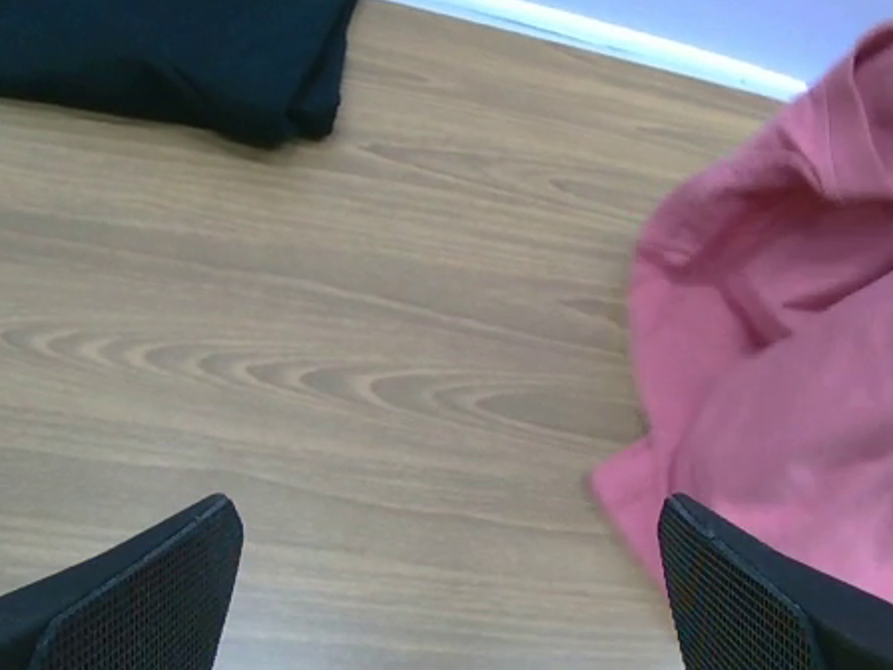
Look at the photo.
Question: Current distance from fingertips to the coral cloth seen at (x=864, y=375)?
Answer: roughly 248 millimeters

